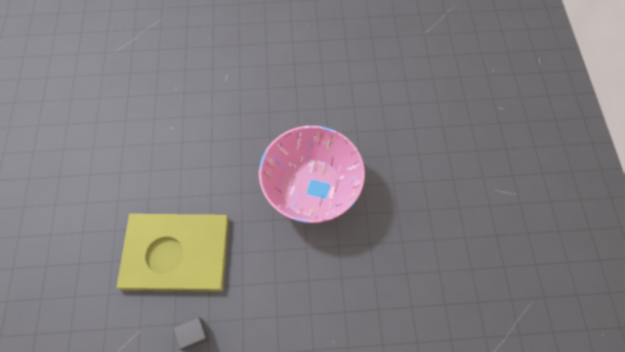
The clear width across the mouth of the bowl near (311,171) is 10 centimeters.
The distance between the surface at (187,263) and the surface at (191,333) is 7 centimeters.
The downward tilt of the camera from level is 66 deg.
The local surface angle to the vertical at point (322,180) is 90 deg.
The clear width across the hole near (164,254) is 4 centimeters.
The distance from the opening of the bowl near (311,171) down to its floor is 4 centimeters.
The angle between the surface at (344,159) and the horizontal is 63 deg.
